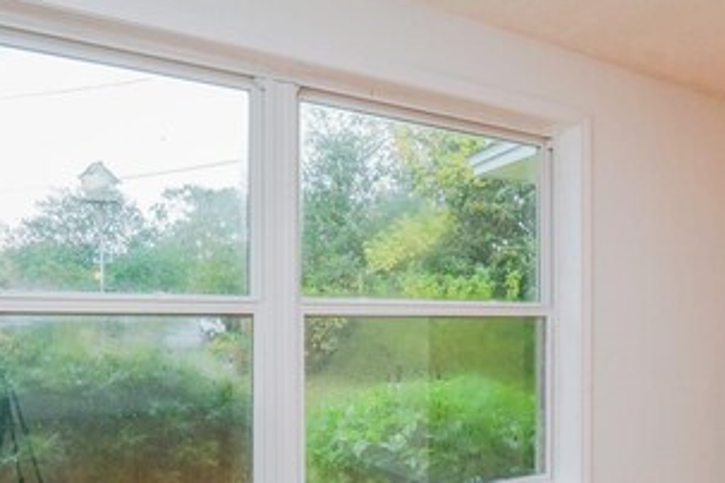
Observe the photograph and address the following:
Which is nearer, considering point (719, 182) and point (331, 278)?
point (331, 278)

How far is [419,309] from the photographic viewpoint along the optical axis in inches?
98.6

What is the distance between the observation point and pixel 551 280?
9.14 ft

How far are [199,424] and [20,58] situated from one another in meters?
1.13

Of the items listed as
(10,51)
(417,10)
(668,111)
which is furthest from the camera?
(668,111)

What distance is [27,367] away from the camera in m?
1.98

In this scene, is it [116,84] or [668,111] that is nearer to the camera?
[116,84]

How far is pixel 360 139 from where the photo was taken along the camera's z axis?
8.21ft

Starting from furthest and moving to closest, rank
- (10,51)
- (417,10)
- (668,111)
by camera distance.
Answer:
(668,111)
(417,10)
(10,51)

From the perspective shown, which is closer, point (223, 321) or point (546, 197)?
point (223, 321)

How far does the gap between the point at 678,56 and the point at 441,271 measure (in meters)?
1.36

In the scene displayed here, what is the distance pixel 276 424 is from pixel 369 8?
1.42 metres

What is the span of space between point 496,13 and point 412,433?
1586mm

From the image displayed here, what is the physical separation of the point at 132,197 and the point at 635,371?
210cm

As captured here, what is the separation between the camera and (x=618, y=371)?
8.95 ft

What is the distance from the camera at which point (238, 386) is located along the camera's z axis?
220 cm

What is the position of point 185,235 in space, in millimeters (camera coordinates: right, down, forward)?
(-521, 0, 2203)

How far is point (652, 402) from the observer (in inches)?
111

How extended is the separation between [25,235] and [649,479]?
2.57 metres

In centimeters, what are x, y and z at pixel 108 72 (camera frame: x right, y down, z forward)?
(-70, -46, 219)

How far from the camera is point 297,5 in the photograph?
2.31 meters

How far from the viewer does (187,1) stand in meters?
2.16

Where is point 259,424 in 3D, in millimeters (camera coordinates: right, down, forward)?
(-322, 603, 2184)
